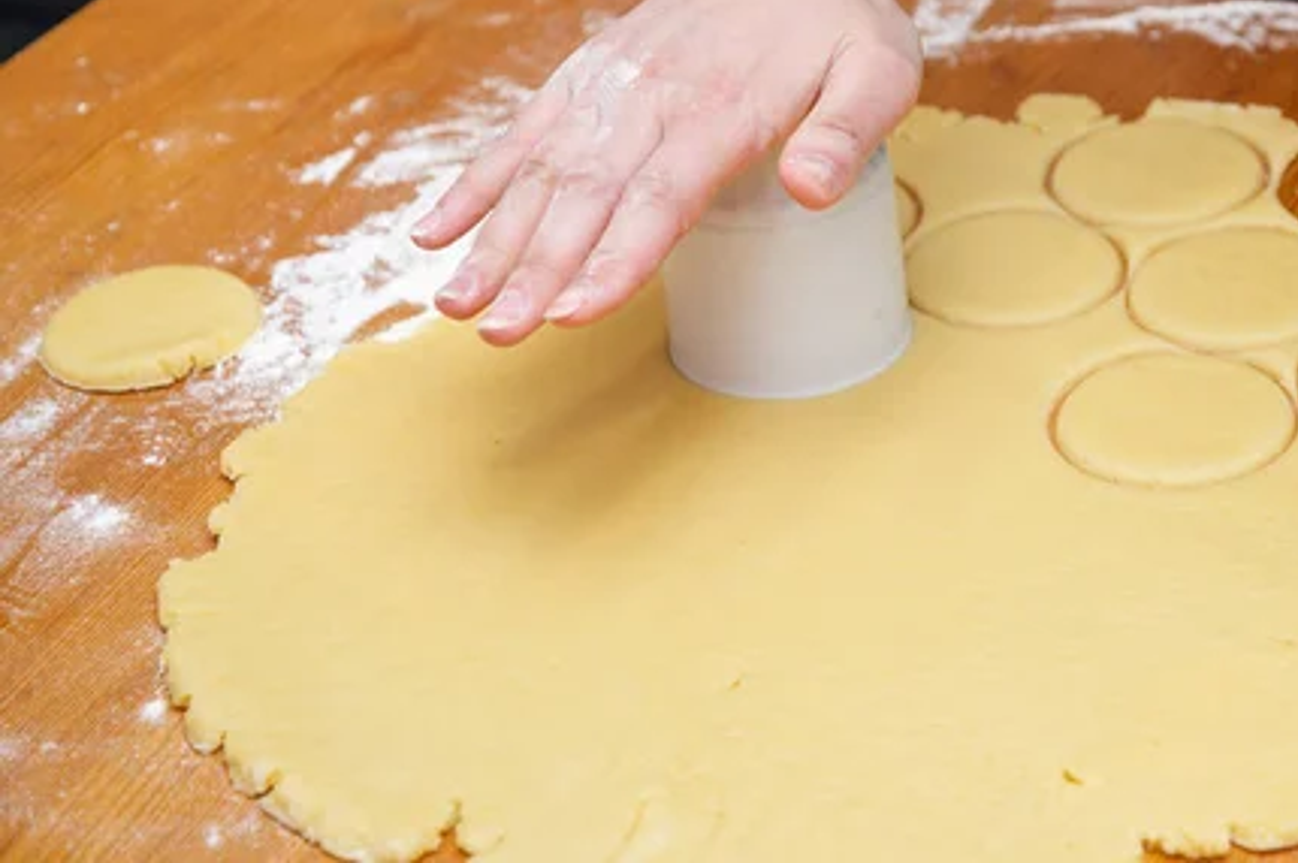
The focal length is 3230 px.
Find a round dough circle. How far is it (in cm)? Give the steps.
Position in the image: (1172, 420)
Opposite edges: (1055, 426), (1293, 414)
Span in pixels = √((1293 − 1055)² + (426 − 414)²) = 238 px
Real span ≈ 7.4 cm
Depth = focal length × real span / span in pixels = 3230 × 7.4 / 238 = 100.4 cm
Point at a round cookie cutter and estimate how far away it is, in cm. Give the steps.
Position in the image: (789, 288)
Opposite edges: (668, 345), (898, 239)
Span in pixels = √((898 − 668)² + (345 − 239)²) = 253 px
Real span ≈ 7.9 cm
Depth = focal length × real span / span in pixels = 3230 × 7.9 / 253 = 100.9 cm
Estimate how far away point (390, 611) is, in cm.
94.3
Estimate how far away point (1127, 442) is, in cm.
98.5
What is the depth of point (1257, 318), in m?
1.045
